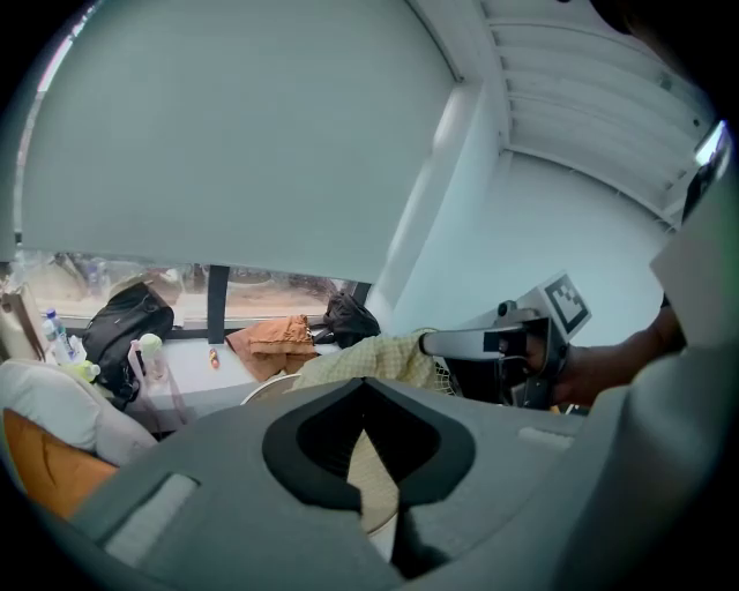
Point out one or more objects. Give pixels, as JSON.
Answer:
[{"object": "cloth", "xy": [372, 352]}]

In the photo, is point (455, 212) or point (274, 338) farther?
point (455, 212)

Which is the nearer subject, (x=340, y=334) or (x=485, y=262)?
(x=340, y=334)

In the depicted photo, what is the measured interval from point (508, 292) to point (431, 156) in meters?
1.484

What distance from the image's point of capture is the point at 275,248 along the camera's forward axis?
2.104 ft

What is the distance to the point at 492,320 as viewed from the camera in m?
1.618

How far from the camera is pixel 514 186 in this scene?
1397 millimetres

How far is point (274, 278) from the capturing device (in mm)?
1070

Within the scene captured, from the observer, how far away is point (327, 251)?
2.693 feet

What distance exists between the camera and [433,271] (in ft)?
4.412

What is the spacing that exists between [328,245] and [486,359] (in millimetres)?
785

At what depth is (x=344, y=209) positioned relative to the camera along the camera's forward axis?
2.553 ft

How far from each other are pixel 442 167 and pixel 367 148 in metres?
0.566

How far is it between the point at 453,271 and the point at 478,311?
51.7 centimetres

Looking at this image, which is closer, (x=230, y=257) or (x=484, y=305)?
(x=230, y=257)

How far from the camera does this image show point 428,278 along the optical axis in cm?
133.5

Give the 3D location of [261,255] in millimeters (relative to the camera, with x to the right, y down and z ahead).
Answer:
(-404, -145, 614)

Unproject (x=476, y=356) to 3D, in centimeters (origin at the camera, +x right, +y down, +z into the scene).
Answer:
(10.7, 6.1, 14.7)
